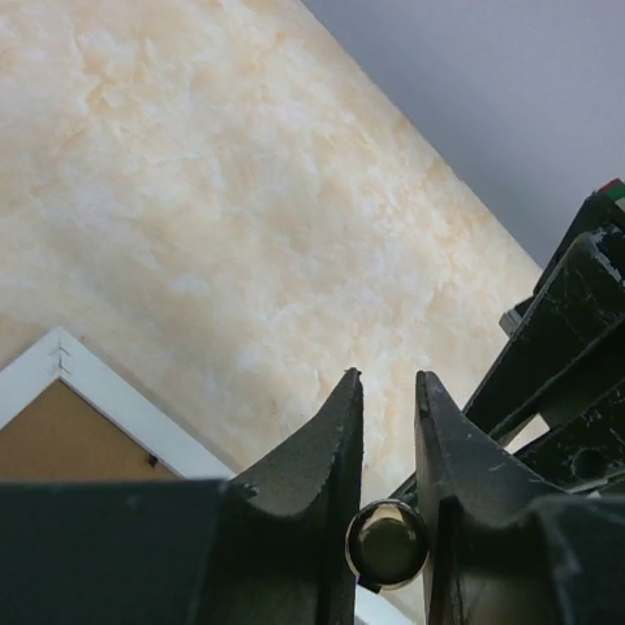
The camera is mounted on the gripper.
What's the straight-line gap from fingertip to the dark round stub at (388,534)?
2.1 inches
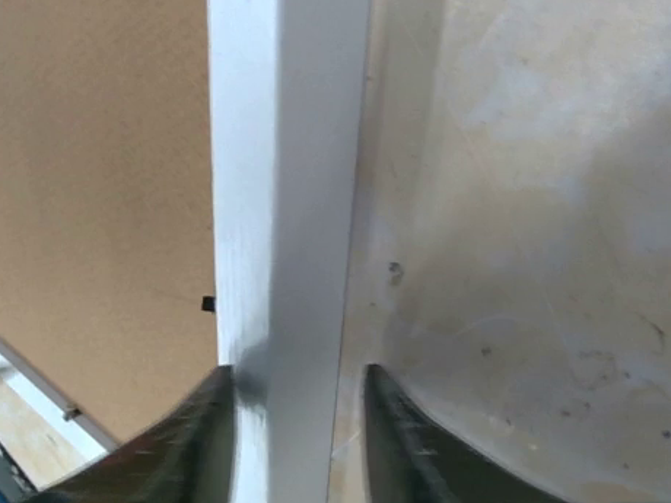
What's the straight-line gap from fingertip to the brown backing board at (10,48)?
5.1 inches
